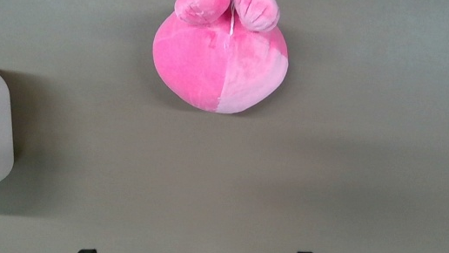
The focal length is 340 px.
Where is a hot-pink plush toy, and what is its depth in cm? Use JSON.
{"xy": [219, 48], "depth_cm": 39.2}
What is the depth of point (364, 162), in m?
0.578
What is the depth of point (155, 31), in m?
0.525
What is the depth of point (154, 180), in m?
0.586
